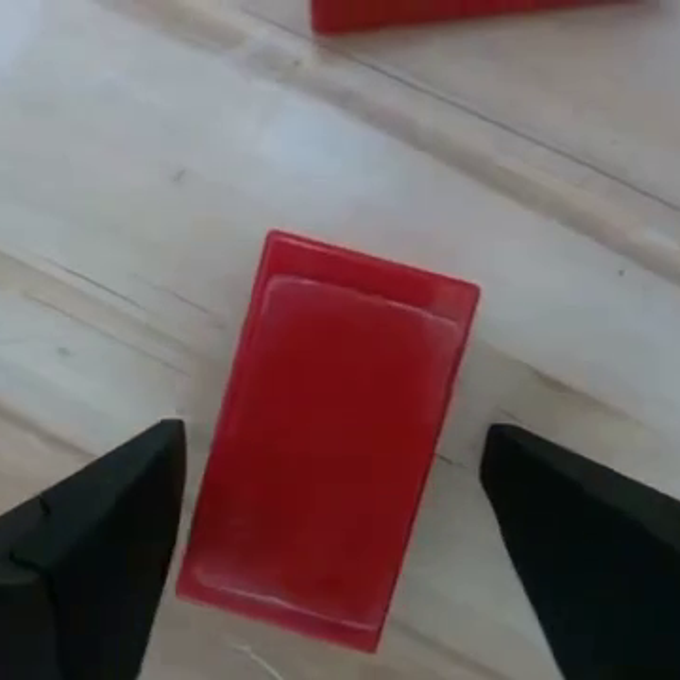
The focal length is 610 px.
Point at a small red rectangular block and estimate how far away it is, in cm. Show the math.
Position in the image: (327, 439)
Endpoints: (273, 623), (375, 257)
Size in the image = √((375 - 273)² + (623 - 257)²) = 380 px
True size ≈ 5.4 cm
Distance = focal length × true size / size in the image = 610 × 5.4 / 380 = 8.7 cm
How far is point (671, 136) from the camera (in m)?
0.091
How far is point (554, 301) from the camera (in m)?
0.095
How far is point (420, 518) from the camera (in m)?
0.099
